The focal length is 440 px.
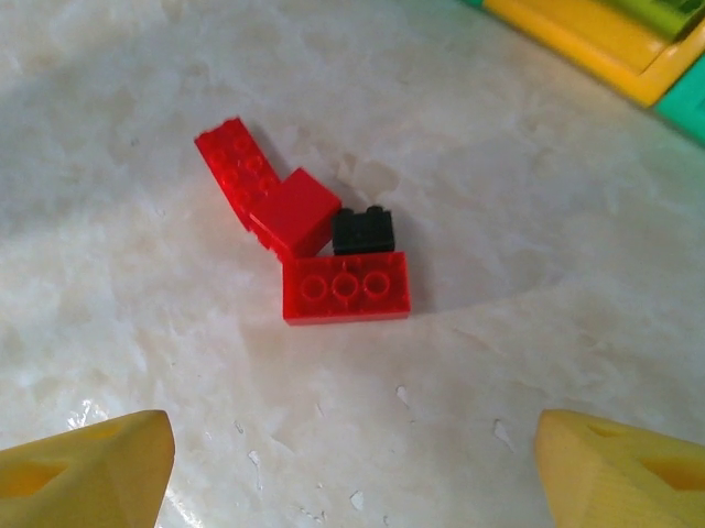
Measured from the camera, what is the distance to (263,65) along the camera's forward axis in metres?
0.299

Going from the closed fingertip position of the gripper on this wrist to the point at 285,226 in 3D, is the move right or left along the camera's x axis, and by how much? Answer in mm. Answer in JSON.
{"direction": "left", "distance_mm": 35}

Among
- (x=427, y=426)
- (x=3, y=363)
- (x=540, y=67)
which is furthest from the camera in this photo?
(x=540, y=67)

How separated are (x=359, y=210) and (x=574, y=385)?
15.0cm

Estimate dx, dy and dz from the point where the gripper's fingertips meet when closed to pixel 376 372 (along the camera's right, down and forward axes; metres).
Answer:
(0.012, 0.019, 0.135)

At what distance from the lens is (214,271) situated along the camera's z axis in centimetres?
25.1

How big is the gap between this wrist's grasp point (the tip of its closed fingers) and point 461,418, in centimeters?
14.2

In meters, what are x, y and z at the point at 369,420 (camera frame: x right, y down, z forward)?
(0.009, 0.077, 0.220)

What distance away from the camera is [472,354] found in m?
0.228

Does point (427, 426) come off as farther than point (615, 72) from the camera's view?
No

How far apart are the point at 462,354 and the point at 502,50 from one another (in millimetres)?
210

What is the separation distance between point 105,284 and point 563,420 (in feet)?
0.823

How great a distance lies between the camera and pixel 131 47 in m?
0.311

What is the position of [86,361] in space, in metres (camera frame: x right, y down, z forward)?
(-0.147, 0.051, 0.236)

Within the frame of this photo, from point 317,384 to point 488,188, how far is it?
151 millimetres

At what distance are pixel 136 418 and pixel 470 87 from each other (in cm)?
27.7

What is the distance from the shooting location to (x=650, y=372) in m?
0.221

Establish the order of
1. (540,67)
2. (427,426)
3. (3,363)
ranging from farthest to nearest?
(540,67)
(3,363)
(427,426)

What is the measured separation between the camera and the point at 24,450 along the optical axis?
72mm

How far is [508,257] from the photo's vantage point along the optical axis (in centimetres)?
24.5

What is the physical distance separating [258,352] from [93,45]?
26.3 centimetres

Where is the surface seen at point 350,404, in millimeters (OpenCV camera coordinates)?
(-1, 70, 223)

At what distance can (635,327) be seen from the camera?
0.228m

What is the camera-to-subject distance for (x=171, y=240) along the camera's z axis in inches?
10.18

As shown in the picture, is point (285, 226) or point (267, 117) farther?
point (267, 117)

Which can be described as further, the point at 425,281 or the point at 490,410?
the point at 425,281

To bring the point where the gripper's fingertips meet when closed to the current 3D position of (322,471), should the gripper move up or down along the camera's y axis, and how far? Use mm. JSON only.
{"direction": "down", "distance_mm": 65}
